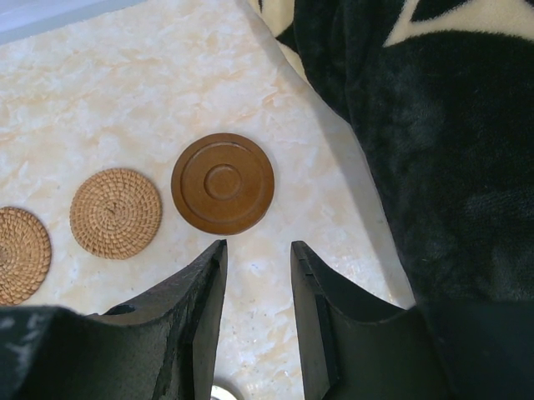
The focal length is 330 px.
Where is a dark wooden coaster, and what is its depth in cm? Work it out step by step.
Position in the image: (223, 177)
Edge pixels: (171, 184), (274, 184)
Span in pixels = 274 - 171 = 103 px
Actual span ≈ 10.8 cm
Depth = focal length · actual span / span in pixels = 330 · 10.8 / 103 = 34.6 cm
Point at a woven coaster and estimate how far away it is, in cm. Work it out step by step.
Position in the image: (115, 208)
Edge pixels: (70, 213), (161, 213)
Span in pixels = 161 - 70 = 91 px
Actual span ≈ 10.0 cm
Depth = focal length · actual span / span in pixels = 330 · 10.0 / 91 = 36.3 cm
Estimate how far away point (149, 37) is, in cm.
38.7
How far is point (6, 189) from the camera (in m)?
0.36
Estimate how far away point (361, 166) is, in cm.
35.2
